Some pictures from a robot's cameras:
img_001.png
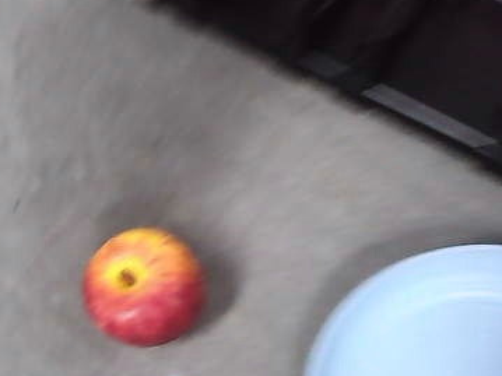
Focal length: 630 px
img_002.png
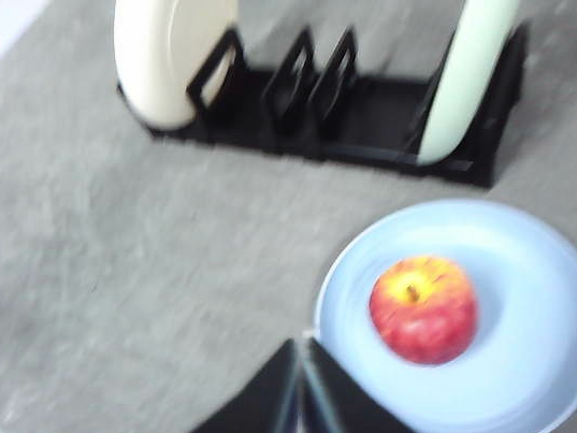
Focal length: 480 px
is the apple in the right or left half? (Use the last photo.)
right
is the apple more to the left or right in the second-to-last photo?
left
